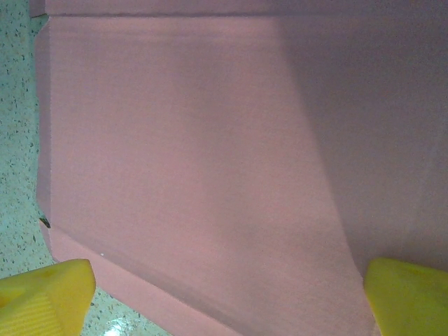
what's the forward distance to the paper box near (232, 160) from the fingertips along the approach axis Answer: Something like 3.8 cm.
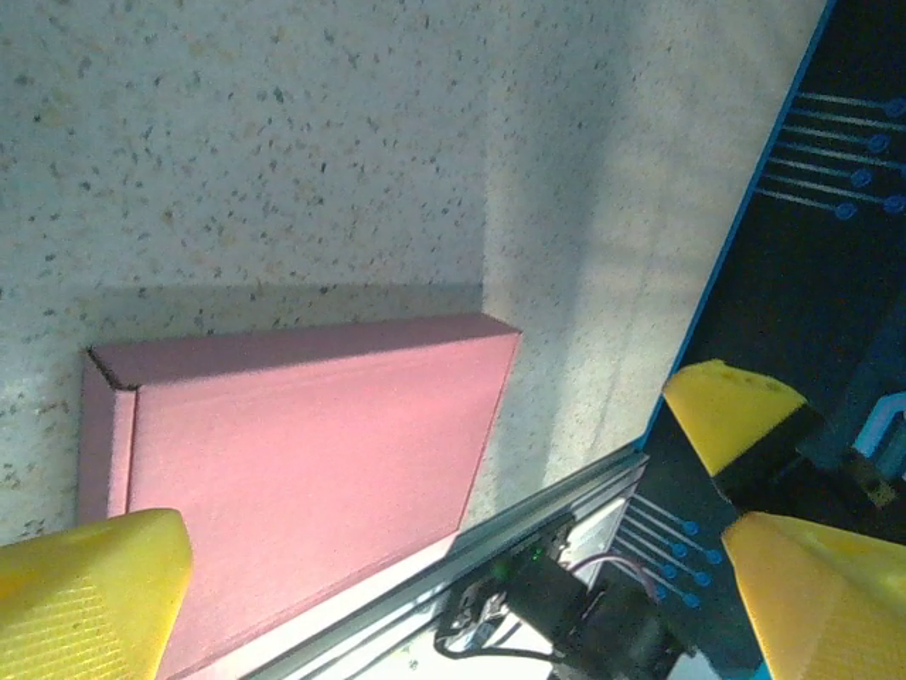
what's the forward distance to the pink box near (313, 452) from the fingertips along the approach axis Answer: Something like 10.0 cm.
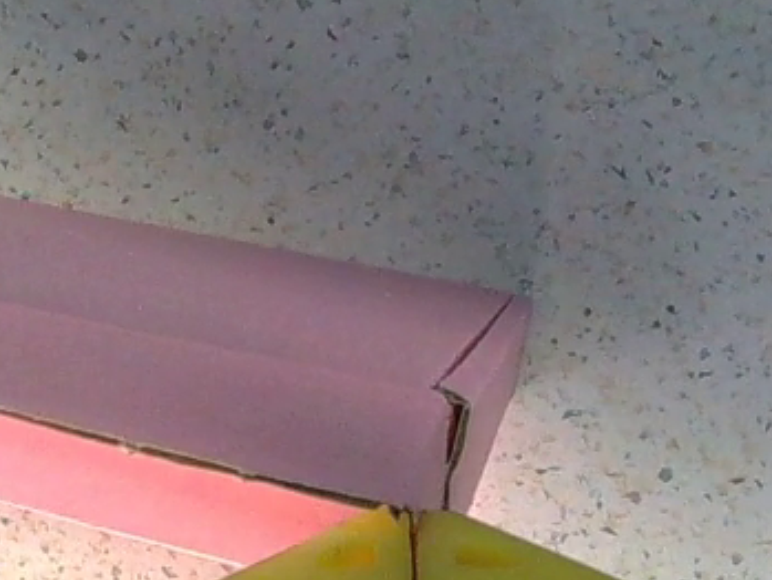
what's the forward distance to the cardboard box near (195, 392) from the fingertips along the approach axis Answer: Something like 2.9 cm.
